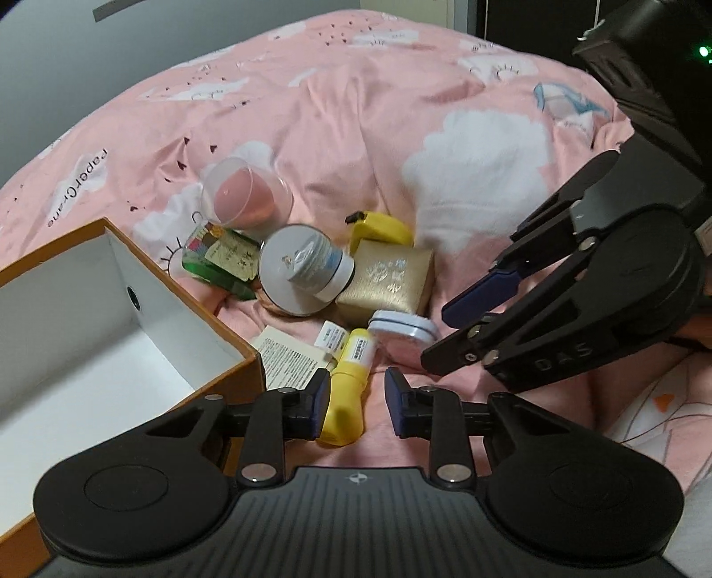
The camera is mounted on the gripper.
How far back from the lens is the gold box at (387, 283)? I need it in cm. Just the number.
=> 23.1
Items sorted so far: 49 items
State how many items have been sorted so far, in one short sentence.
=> So far, 49 items have been sorted.
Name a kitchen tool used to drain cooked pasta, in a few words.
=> A colander
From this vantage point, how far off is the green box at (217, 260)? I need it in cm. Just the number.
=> 25.9
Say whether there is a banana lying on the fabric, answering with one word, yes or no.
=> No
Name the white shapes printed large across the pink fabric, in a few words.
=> Fluffy white clouds
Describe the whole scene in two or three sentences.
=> A pile of small items, including jars, a gold box and yellow objects, rests on pink printed bedding. An empty box with a white inside and brown edges sits at the left. Black gripper jaws reach in from the bottom, and another black gripper reaches in from the right.
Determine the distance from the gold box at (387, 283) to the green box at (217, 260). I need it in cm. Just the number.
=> 14.1
